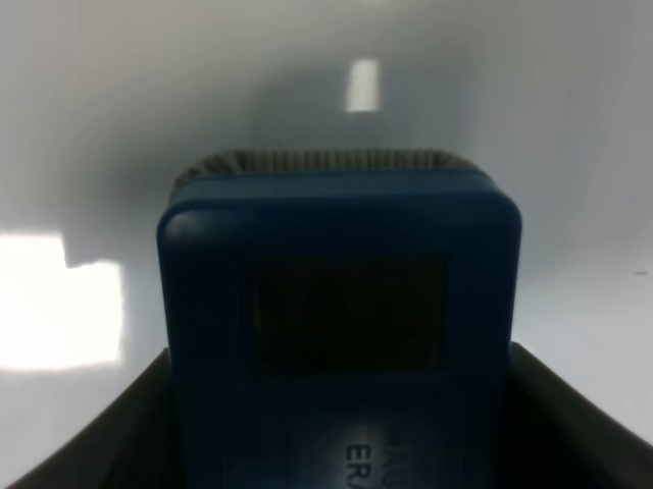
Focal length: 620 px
Camera distance of the spot at x=201, y=319?
A: 10 mm
B: 45 mm
C: 96 mm
D: 21 mm
Answer:
C
Can you measure the spot at x=201, y=319 to the spot at x=294, y=245?
Answer:
19 mm
what is distance between the spot at x=270, y=386 and the spot at x=472, y=42
A: 23 mm
B: 97 mm
C: 47 mm
Answer:
B
How far from the spot at x=465, y=149 is the spot at x=11, y=71?
A: 29 mm
B: 56 mm
C: 15 mm
D: 108 mm
Answer:
D
I'd like the distance from the camera to the spot at x=465, y=149.
A: 76 mm
B: 158 mm
Answer:
B
